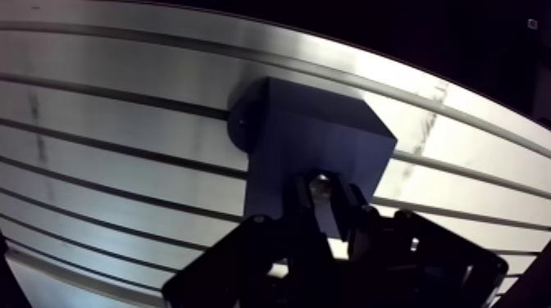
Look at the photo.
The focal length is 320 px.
Prompt: So is the point at (x=43, y=256) further from the camera than 20 centimetres, would you say?
A. Yes B. No
Response: A.

Prompt: I need the depth offset of the point at (x=100, y=226) relative to the point at (x=428, y=117), please.
A. 7.2 centimetres B. 3.5 centimetres
Response: A.

Prompt: Tell me if the point at (x=342, y=244) is beyond 70 centimetres from the camera.
A. No B. Yes
Response: A.

